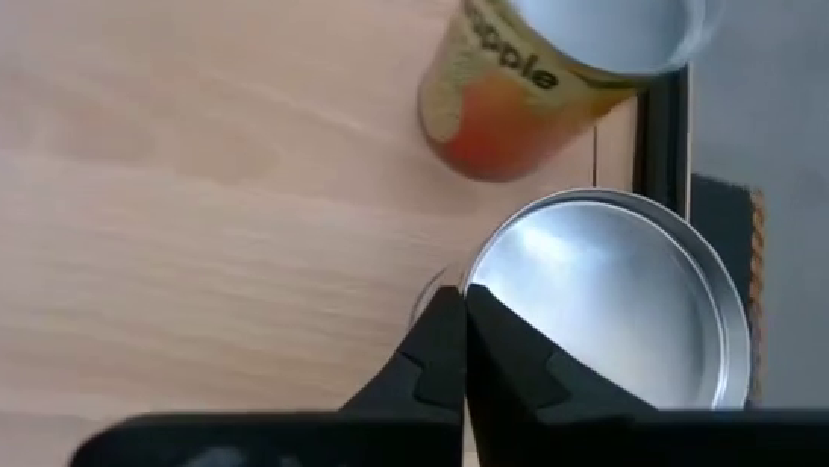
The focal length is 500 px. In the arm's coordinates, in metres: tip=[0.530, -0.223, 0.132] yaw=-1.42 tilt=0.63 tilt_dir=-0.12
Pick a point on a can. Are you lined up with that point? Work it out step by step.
Can: pixel (570, 31)
Going straight down, the gripper lands at: (396, 336)
Error right in the image ≈ 0.030 m
Error up in the image ≈ 0.074 m
Image right, in the arm's axes = (cos(yaw), sin(yaw)) = (cos(-1.42), sin(-1.42)) = (0.150, -0.989)
Image up, in the arm's axes = (-sin(yaw), cos(yaw)) = (0.989, 0.150)
Move = error right × image right + error up × image up = 0.030 × (0.150, -0.989) + 0.074 × (0.989, 0.150) = (0.078, -0.019) m
Target = tip + move = (0.530, -0.223) + (0.078, -0.019) = (0.608, -0.242) m
Distance to move = √(0.078² + (-0.019)²) = 0.080 m
Lined up (within 0.02 m)? 0.080 ≥ 0.02, so no
